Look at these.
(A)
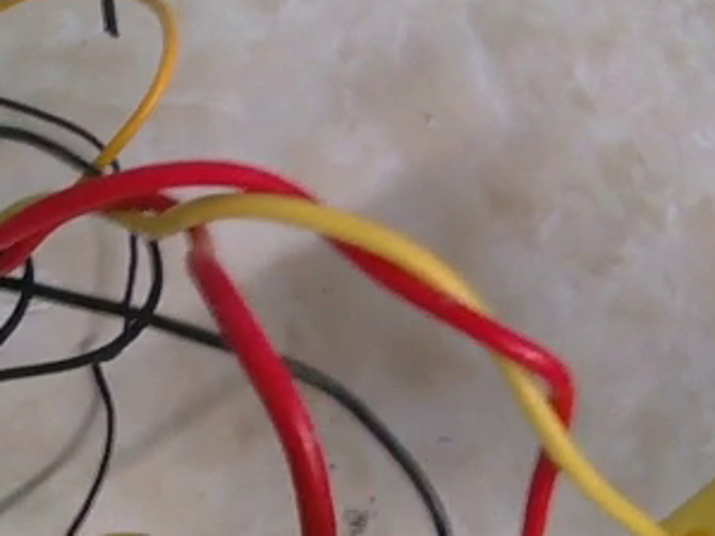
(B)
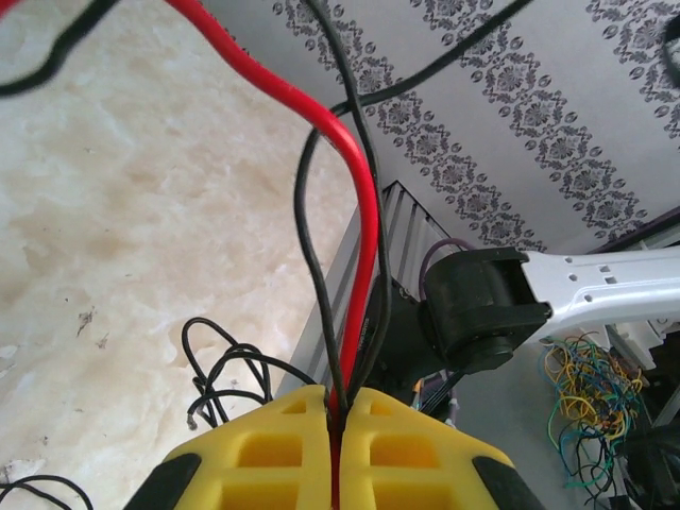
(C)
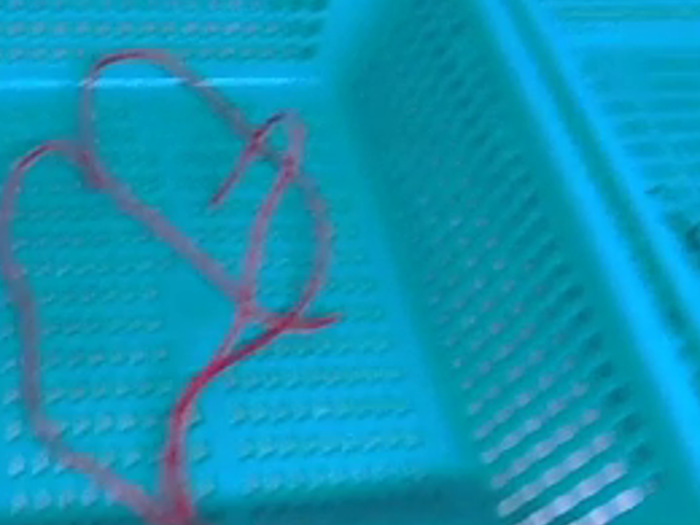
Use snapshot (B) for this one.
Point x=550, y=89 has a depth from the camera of 51 centimeters.
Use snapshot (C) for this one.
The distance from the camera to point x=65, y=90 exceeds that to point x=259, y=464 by 8 centimeters.
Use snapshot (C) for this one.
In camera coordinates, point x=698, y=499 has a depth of 35 centimeters.
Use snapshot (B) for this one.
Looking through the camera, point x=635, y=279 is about 32 centimeters away.
